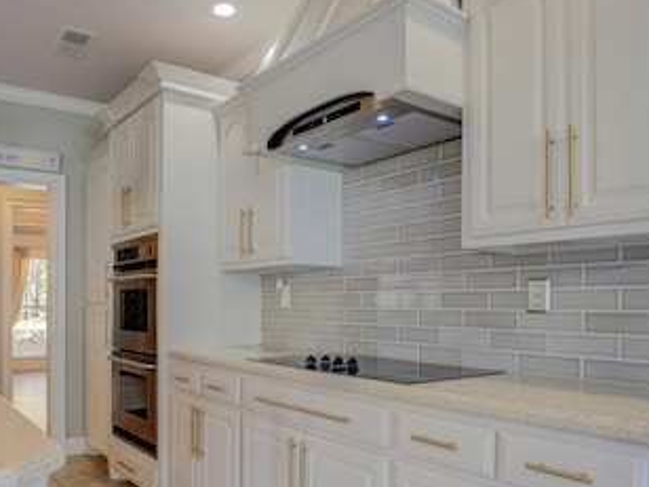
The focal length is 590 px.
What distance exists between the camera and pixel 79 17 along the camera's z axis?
3.16 meters

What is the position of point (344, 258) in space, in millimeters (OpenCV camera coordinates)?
(87, 84, 3006)

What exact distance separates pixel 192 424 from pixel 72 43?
7.58ft

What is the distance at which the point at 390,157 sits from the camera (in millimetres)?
2782

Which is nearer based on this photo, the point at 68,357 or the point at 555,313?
the point at 555,313

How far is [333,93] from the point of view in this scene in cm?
232

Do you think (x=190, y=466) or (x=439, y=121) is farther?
(x=190, y=466)

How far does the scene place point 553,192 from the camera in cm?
185

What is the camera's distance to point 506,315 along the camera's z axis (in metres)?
2.27

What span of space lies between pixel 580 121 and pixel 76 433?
4041 millimetres

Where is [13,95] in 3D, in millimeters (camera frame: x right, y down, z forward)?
(-2248, -1055, 4143)

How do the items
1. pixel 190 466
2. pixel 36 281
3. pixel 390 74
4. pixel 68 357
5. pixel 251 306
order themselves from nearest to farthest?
1. pixel 390 74
2. pixel 190 466
3. pixel 251 306
4. pixel 68 357
5. pixel 36 281

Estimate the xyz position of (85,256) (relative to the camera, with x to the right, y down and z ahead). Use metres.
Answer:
(-1.86, 0.10, 4.40)

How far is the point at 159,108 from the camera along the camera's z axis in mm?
3307

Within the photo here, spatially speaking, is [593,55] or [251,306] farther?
[251,306]

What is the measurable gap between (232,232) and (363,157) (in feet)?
2.94

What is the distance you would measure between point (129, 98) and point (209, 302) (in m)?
1.34

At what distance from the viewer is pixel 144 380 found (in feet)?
10.7

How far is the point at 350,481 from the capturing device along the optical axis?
6.45 ft

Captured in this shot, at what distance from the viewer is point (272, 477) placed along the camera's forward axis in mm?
2318

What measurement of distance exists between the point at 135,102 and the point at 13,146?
1.29m

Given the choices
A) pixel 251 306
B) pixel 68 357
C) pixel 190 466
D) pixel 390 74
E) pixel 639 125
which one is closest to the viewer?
pixel 639 125

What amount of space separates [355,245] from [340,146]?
54cm
